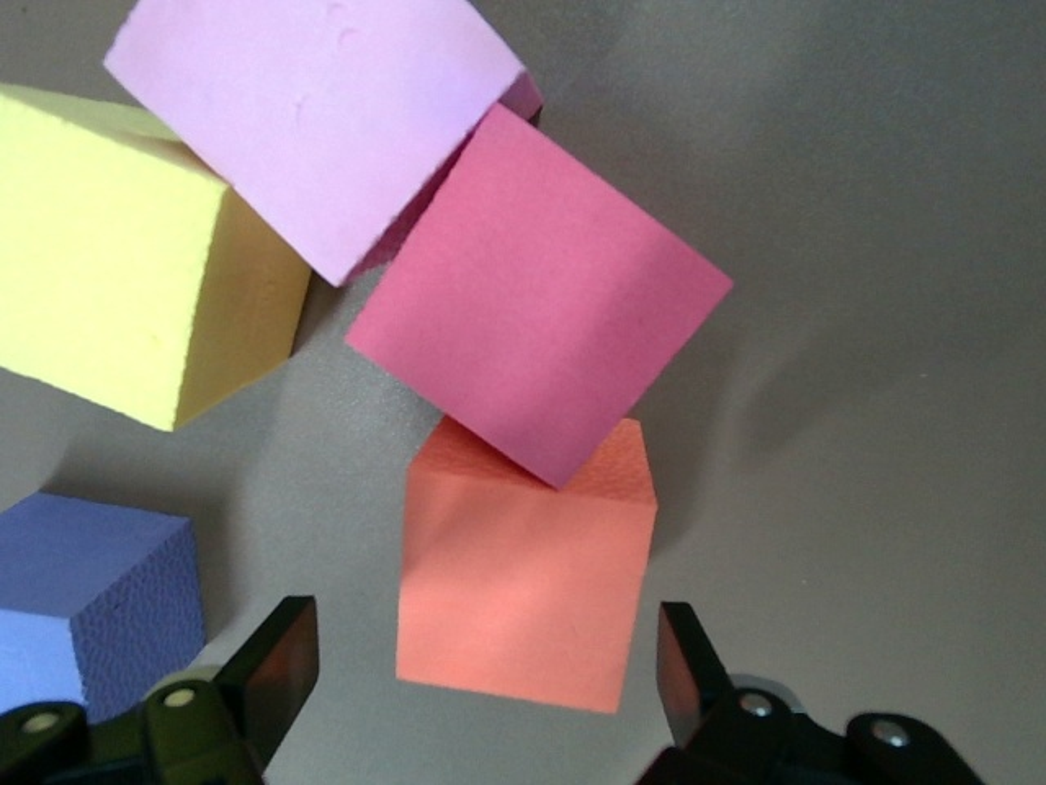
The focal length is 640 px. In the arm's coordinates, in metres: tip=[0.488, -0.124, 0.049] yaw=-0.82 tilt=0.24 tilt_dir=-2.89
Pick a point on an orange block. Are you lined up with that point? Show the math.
Orange block: pixel (523, 589)
Where the gripper would land: (488, 639)
Offset right in the picture ≈ 0.011 m
Offset up in the picture ≈ 0.017 m
Picture right, in the arm's axes = (cos(yaw), sin(yaw)) = (cos(-0.82), sin(-0.82)) = (0.682, -0.731)
Picture up, in the arm's axes = (-sin(yaw), cos(yaw)) = (0.731, 0.682)
Move = offset right × picture right + offset up × picture up = 0.011 × (0.682, -0.731) + 0.017 × (0.731, 0.682) = (0.020, 0.004) m
New position = tip + move = (0.488, -0.124) + (0.020, 0.004) = (0.508, -0.120) m
Distance to move = √(0.020² + 0.004²) = 0.02040 m
Lined up (within 0.02 m)? 0.02040 ≥ 0.02, so no
